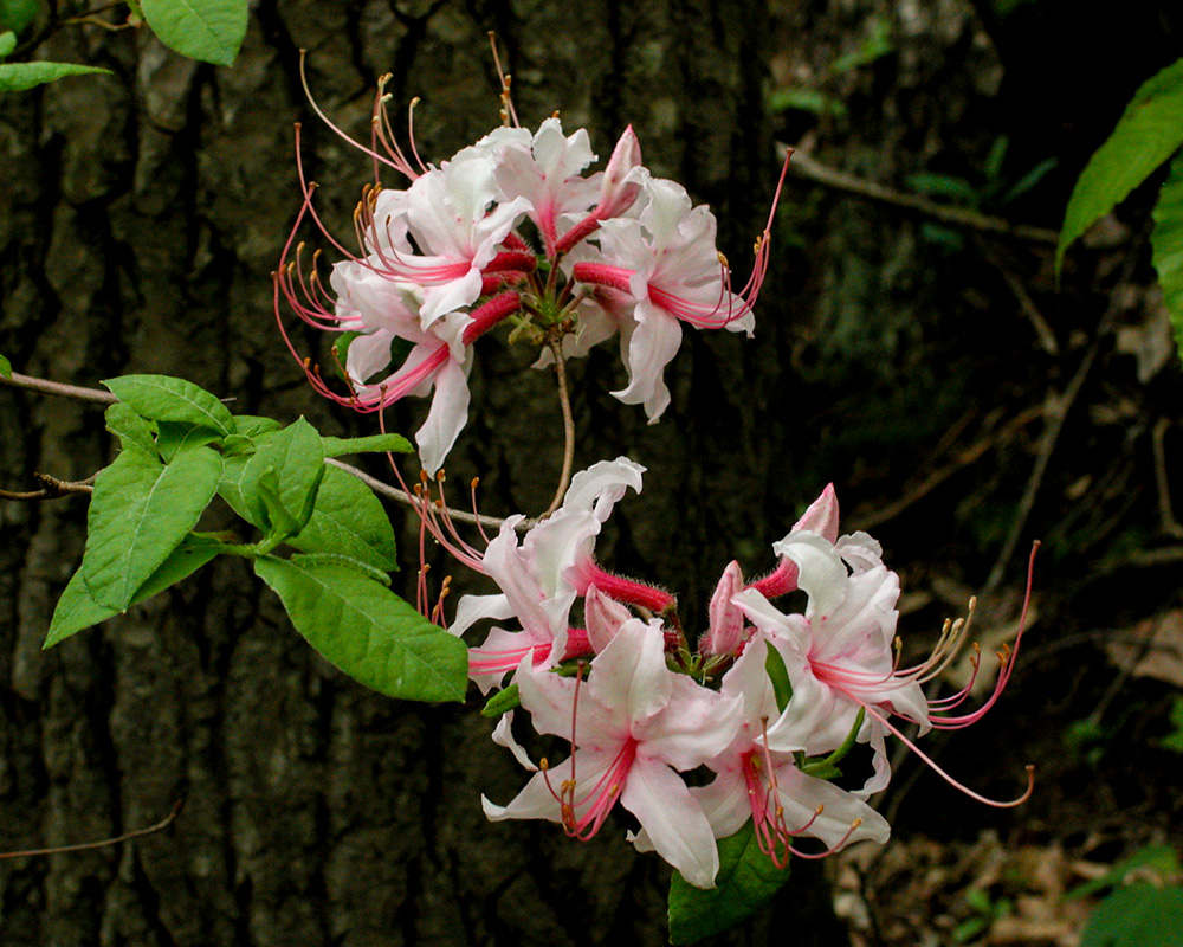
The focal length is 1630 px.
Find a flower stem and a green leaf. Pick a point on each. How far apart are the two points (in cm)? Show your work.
Flower stem: pixel (567, 424), depth: about 33.3 cm
Green leaf: pixel (368, 630), depth: about 27.1 cm
Gap in the image plane: about 4.8 cm
Depth gap = 33.3 - 27.1 = 6.2 cm
Total distance = sqrt(gap in the image plane^2 + depth gap^2) = sqrt(4.8^2 + 6.2^2) = 7.8 cm
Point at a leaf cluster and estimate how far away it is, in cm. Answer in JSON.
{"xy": [272, 507], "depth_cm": 28.1}
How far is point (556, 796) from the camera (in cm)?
29.4
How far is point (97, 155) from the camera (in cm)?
49.4
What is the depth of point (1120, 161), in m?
0.433
